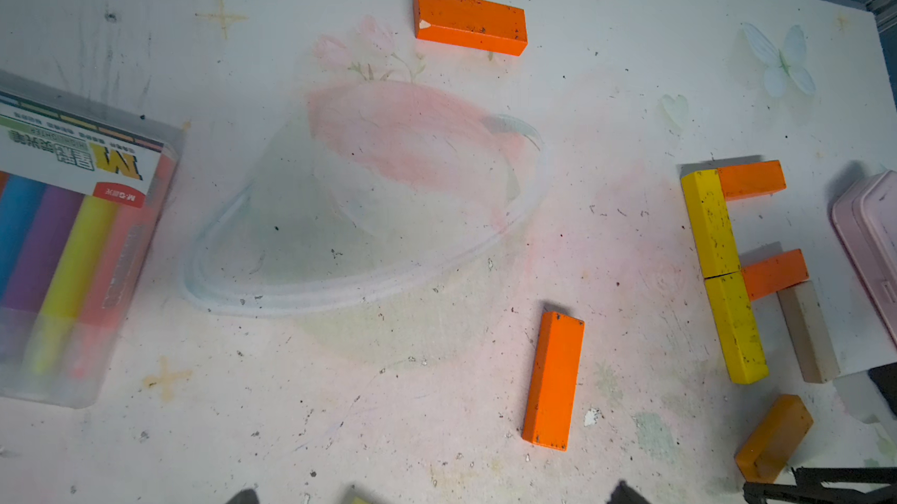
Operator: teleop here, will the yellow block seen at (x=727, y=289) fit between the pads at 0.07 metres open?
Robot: Yes.
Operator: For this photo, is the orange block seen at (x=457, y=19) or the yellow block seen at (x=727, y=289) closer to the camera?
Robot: The orange block.
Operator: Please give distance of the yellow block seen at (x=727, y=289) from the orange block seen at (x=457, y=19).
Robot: ~0.306 metres.
